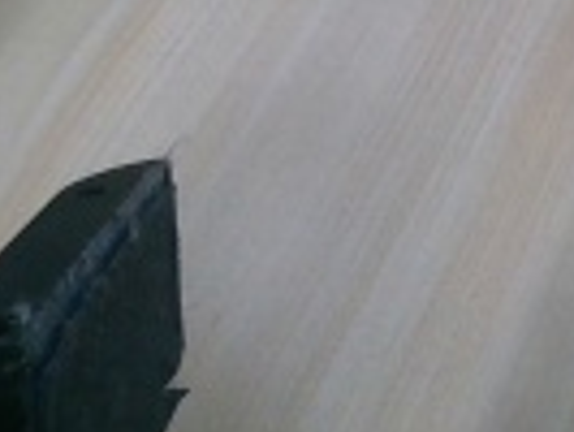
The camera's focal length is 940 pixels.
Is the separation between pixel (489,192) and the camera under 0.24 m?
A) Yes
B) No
A
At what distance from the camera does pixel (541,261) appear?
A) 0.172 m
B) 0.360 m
A
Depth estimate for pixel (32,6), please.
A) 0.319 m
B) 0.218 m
B
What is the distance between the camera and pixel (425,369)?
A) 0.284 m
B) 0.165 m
B
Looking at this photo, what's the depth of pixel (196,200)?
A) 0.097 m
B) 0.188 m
B
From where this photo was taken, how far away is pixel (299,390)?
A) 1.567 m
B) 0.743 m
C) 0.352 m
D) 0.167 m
D
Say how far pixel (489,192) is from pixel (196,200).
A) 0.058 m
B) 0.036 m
A
